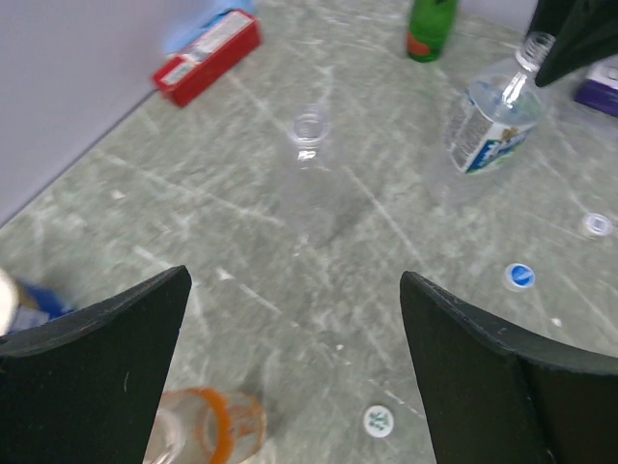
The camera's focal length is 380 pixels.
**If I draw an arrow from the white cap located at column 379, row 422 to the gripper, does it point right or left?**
left

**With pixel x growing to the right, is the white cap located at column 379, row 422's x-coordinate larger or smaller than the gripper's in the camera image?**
larger

